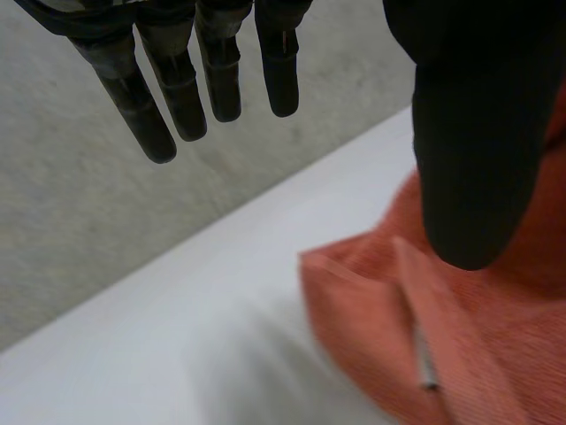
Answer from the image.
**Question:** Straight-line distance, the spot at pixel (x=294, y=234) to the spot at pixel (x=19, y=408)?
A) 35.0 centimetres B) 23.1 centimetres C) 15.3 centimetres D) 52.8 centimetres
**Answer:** A

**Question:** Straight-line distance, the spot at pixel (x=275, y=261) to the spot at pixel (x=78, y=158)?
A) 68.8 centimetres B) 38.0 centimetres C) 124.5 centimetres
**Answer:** B

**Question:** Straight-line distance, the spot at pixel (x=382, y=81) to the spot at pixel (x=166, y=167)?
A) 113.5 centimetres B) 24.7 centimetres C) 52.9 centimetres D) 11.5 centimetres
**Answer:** C

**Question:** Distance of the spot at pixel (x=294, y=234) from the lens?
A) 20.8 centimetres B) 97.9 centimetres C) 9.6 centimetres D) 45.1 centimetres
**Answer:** D

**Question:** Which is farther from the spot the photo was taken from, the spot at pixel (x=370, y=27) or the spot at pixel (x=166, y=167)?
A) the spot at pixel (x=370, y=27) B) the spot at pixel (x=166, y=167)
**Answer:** A

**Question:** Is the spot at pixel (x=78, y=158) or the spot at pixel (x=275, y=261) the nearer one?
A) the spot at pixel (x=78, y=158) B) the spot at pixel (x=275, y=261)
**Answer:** B

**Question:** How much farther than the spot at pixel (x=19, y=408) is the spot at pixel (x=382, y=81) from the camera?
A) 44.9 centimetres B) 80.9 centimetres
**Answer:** A

